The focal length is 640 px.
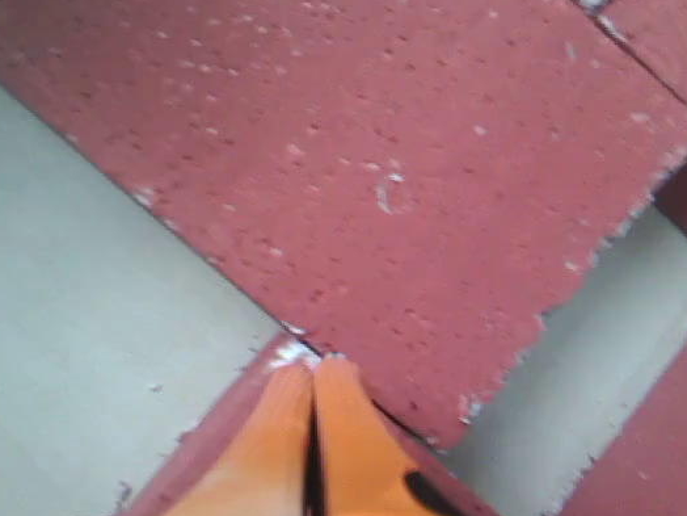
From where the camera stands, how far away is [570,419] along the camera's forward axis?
0.226 m

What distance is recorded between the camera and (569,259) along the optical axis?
178 millimetres

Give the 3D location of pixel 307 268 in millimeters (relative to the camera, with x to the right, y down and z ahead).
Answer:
(-9, 3, 165)

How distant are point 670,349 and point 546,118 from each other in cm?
10.6

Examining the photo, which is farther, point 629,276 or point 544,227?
point 629,276

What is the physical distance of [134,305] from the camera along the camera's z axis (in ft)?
0.672

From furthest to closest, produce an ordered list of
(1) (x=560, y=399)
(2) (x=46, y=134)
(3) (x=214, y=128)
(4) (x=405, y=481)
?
(1) (x=560, y=399)
(2) (x=46, y=134)
(3) (x=214, y=128)
(4) (x=405, y=481)

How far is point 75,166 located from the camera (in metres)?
0.203

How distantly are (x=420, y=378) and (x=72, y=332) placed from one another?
110 millimetres

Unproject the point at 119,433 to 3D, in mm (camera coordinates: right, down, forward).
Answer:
(-70, 55, 203)

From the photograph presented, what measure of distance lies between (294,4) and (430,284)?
0.269 ft

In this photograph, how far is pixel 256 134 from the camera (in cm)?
16.5

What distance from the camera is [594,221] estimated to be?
18.0cm

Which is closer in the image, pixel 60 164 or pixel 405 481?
pixel 405 481

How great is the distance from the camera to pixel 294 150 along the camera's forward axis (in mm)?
167

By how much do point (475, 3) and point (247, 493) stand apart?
14.9 cm

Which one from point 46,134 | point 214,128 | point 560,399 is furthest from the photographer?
point 560,399

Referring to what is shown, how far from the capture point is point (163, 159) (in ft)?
0.527

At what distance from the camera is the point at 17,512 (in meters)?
0.198

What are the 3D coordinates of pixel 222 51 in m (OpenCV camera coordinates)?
(-0.031, -0.053, 0.165)

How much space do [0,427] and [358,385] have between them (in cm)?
14.5

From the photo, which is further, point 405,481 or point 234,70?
point 234,70
